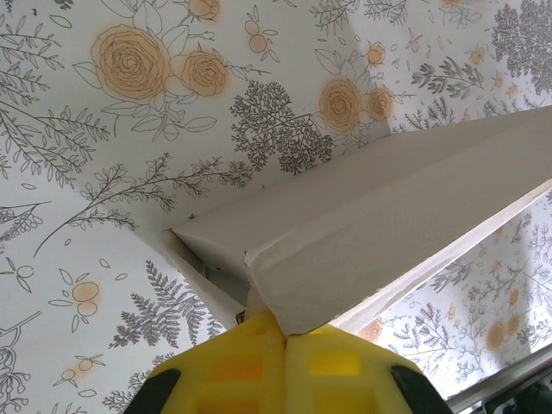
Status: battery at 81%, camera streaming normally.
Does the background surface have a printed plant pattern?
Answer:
Yes, it is printed with flowers and leaves.
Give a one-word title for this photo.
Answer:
Box
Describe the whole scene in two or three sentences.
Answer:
A long, pale box with an open end lies on a white surface printed with orange flowers and dark leafy sprigs. Yellow gripper fingers reach in from the bottom of the view, right at the end of the box. Brighter light falls on the right side of the scene.
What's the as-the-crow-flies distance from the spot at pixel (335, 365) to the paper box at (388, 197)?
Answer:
2.1 in
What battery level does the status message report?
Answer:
The battery is at 81%.
